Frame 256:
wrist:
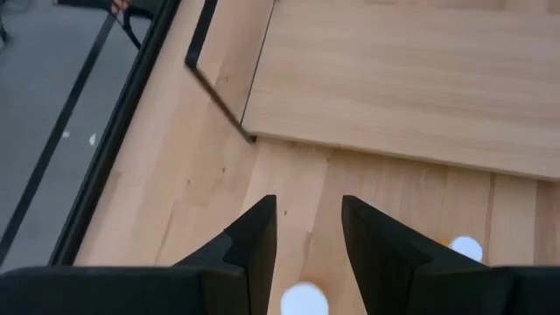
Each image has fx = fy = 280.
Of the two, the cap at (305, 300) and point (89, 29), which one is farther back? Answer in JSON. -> {"result": "point (89, 29)"}
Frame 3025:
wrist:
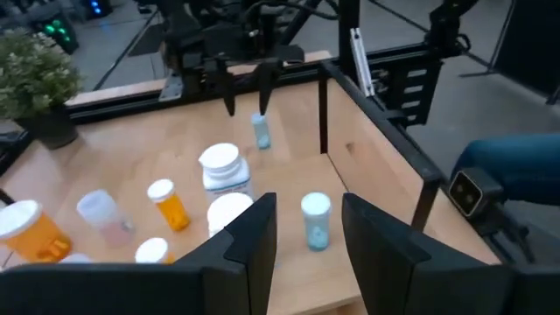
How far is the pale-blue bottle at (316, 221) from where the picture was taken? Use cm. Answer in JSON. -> {"result_cm": 25.2}
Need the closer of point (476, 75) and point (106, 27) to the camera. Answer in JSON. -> {"result": "point (476, 75)"}
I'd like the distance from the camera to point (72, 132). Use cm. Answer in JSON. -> {"result_cm": 58.9}
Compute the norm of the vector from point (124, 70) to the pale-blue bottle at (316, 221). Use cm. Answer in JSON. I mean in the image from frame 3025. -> {"result_cm": 359.4}
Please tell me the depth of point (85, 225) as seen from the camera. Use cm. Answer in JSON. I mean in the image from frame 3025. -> {"result_cm": 35.0}
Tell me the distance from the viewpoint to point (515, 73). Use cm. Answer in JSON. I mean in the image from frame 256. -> {"result_cm": 31.3}
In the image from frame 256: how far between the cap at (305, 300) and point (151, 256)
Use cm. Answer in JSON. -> {"result_cm": 21.7}
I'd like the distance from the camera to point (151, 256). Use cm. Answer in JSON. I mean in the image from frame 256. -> {"result_cm": 36.8}
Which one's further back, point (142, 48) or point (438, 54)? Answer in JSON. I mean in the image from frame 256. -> {"result": "point (142, 48)"}
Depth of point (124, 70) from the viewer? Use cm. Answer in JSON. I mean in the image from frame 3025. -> {"result_cm": 316.7}
